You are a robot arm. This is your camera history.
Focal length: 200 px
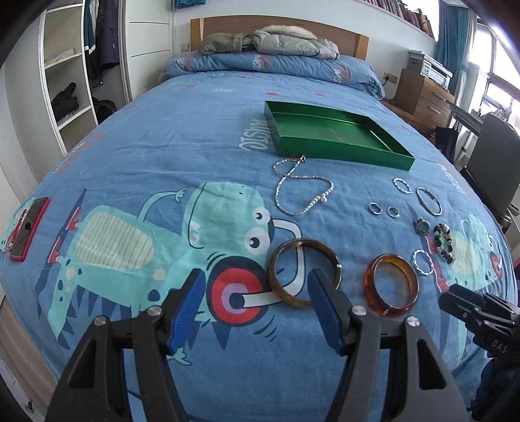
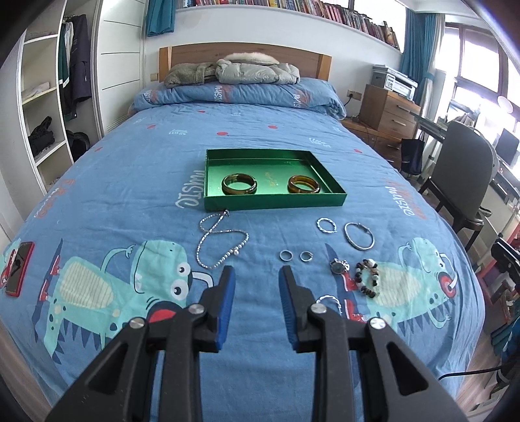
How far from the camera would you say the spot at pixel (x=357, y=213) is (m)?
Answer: 0.413 metres.
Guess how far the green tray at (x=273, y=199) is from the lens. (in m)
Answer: 0.378 metres.
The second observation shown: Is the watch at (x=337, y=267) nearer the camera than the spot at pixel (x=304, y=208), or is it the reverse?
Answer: The watch at (x=337, y=267).
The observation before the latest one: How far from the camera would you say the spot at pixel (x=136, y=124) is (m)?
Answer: 0.425 metres.
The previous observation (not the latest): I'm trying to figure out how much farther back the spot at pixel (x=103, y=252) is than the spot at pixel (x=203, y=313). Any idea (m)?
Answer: 0.028 metres.
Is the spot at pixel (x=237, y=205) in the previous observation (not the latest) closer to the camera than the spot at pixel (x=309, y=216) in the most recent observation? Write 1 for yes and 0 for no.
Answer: 1
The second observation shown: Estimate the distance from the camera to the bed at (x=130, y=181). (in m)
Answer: 0.432 metres.
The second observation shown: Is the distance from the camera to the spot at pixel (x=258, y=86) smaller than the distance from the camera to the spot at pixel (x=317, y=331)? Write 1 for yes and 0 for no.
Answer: 0
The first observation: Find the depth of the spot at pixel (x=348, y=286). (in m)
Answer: 0.181 metres.
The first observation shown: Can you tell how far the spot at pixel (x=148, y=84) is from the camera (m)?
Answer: 1.150 metres.
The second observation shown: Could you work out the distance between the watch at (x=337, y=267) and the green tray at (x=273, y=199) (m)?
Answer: 0.171 metres.
